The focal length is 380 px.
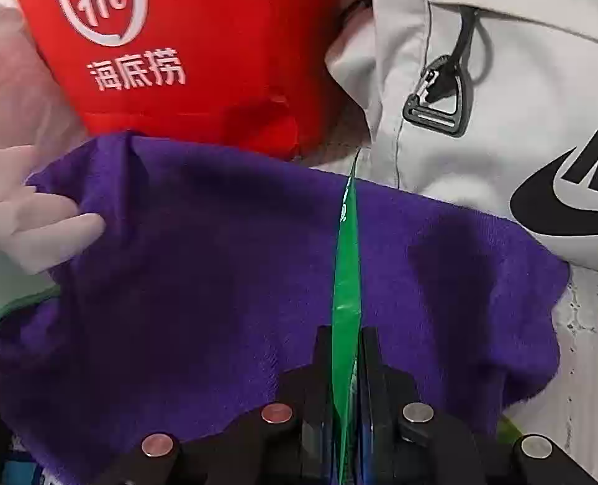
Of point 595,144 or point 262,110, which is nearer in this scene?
point 595,144

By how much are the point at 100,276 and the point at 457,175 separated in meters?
0.227

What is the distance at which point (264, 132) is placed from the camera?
0.793ft

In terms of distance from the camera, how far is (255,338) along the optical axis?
0.636 feet

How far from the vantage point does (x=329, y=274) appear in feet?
0.686

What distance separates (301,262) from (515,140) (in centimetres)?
13.0

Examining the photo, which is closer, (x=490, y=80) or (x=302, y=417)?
(x=302, y=417)

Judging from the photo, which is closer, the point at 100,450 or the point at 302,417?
the point at 302,417

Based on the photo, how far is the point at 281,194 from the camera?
226 mm

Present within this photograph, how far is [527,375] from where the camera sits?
0.417 feet

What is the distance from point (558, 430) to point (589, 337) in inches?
2.19

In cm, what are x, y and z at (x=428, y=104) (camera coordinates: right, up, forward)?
(6.2, 6.8, 17.0)

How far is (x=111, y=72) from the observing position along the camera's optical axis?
235 millimetres

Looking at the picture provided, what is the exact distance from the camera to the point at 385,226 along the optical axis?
0.198 meters

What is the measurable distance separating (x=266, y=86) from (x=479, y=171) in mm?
129

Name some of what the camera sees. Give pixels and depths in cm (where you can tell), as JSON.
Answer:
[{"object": "sock", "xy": [10, 203]}, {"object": "purple towel", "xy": [227, 265], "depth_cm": 22.4}, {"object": "white backpack", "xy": [587, 67], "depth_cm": 11.8}, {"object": "green packet", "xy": [348, 265], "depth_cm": 10.3}]

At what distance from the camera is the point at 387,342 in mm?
175

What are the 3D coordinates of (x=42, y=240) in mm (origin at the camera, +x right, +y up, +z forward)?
(-132, 1, 163)
